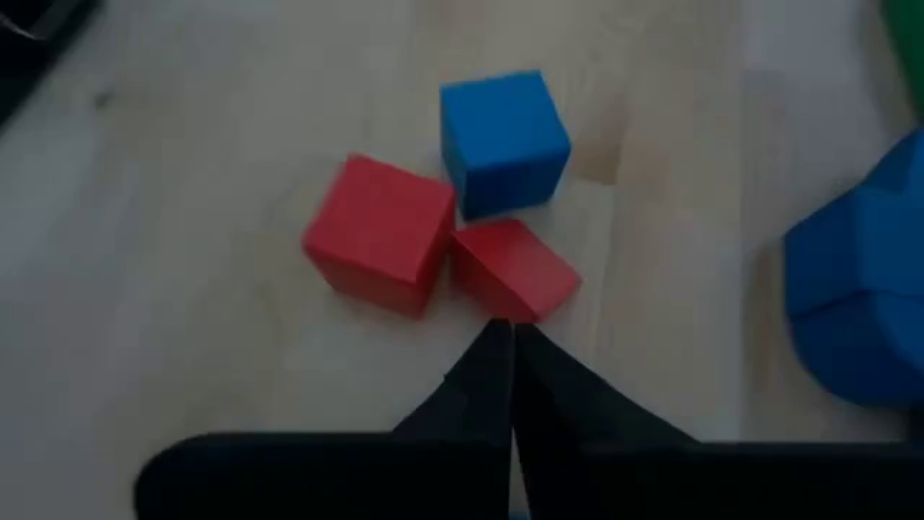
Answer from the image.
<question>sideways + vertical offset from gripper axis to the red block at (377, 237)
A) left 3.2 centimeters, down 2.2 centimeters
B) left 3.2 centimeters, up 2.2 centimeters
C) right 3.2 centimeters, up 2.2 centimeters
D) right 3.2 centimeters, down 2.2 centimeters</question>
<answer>B</answer>
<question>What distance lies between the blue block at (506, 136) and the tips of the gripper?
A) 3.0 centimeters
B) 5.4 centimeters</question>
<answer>B</answer>
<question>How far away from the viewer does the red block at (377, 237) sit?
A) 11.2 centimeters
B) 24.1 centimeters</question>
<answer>A</answer>
